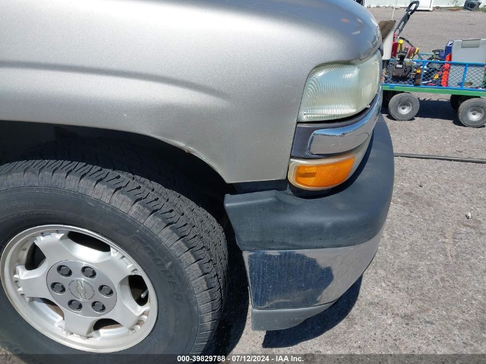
Q: Report the depth value at the wheel spoke at (55, 247).
A: It's about 159 cm away.
Q: Which of the headlight lens at (340, 90) or the wheel center cap at (81, 288) is the shorter distance from the camera?
A: The headlight lens, by the look of it.
Q: Determine whether point (463, 260) is positioned farther from the camera than the front bumper at (313, 238).
A: Yes
Q: Give the depth of the orange object at (324, 173) relative to the camera.
A: About 147 cm from the camera.
Q: what depth is point (88, 284) at
A: It's about 163 cm away.
Q: Estimate the camera's range to point (60, 156).
A: Approximately 152 cm.
Q: What is the distance between the camera and point (13, 17)?
A: It's about 137 cm away.
Q: Taking depth into account, what's the distance between the wheel spoke at (55, 247) and the front bumper at (313, 238)?
A: I'd say 68 cm.
